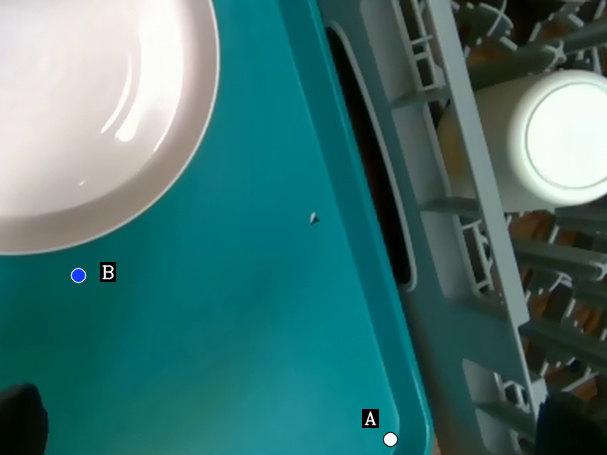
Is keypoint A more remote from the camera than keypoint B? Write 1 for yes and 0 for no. 1
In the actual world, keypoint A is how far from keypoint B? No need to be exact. 22 centimeters
